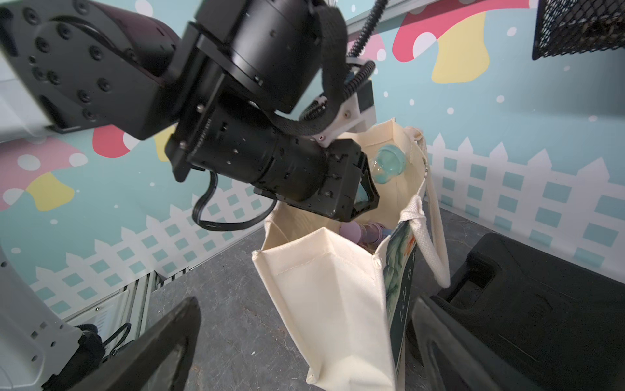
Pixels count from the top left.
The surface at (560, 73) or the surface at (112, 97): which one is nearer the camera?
I'd say the surface at (112, 97).
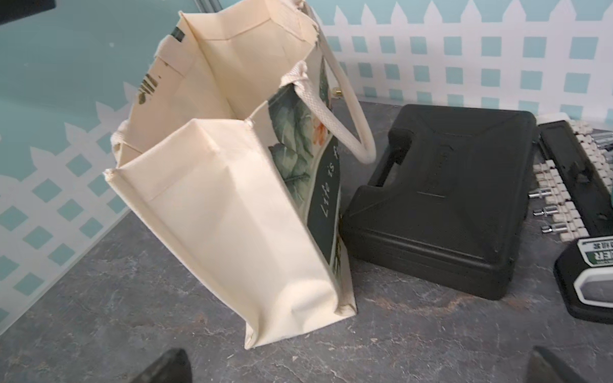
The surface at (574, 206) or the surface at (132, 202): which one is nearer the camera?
I'd say the surface at (132, 202).
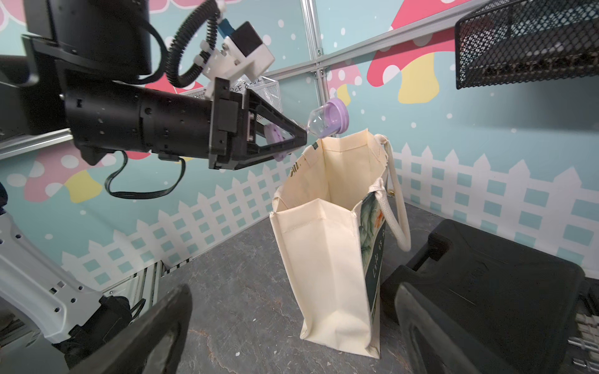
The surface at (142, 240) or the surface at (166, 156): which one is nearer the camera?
I'd say the surface at (166, 156).
